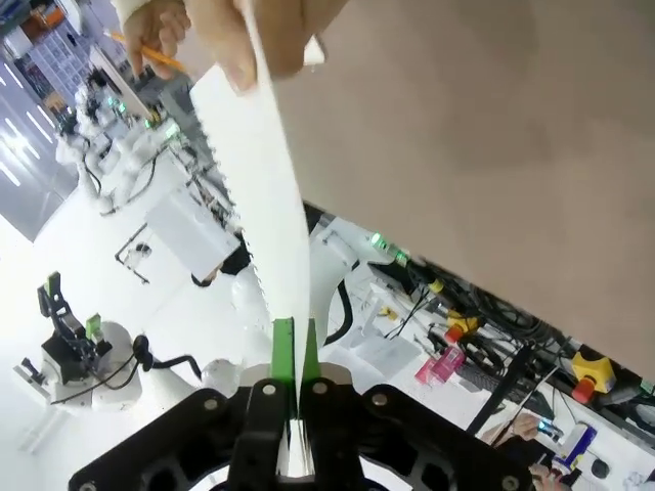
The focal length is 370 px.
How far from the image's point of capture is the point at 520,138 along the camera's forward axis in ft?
0.73

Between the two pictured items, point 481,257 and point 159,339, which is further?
point 159,339

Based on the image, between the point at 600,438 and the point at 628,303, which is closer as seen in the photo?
the point at 628,303

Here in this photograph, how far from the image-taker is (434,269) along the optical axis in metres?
0.81

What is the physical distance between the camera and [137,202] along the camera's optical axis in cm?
243.9

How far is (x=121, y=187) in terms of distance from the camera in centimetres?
215.2

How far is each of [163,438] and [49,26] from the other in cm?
461.1

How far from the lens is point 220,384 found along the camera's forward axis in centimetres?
91.8

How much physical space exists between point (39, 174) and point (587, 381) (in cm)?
401.3

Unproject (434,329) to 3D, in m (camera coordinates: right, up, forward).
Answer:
(0.326, -0.230, 1.084)

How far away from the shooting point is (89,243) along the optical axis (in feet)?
7.92

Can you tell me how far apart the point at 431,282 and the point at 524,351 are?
0.26 meters

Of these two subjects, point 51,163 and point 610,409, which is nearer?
point 610,409

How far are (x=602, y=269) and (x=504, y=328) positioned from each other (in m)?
0.57

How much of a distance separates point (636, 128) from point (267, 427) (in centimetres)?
22.0

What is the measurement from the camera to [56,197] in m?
2.73

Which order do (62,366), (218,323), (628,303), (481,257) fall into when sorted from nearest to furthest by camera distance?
(628,303)
(481,257)
(62,366)
(218,323)

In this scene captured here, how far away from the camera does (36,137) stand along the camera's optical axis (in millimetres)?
2749

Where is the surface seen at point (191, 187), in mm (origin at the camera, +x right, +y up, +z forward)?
(-935, 460, 2435)

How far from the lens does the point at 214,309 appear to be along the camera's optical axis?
9.108 ft

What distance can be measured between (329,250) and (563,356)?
557 millimetres

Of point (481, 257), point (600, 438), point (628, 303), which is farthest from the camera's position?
point (600, 438)

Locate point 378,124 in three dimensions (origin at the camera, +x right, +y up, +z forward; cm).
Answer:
(5.0, 12.6, 34.4)
